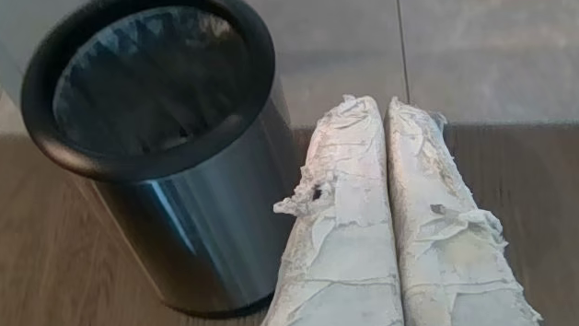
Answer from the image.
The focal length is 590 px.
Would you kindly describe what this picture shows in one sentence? Two gripper fingers wrapped in worn, peeling white material point toward a floor with grey tiles and brown wood-look flooring, next to a shiny dark cylindrical bin with a black rim.
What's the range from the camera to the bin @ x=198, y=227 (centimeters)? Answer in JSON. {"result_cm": 52.8}
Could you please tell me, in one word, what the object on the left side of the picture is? Bin
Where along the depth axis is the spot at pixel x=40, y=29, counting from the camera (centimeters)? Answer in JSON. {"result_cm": 84.0}
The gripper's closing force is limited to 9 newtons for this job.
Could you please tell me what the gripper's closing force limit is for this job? The closing force limit is 9 newtons.
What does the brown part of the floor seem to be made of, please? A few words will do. Wood or wood-look planks
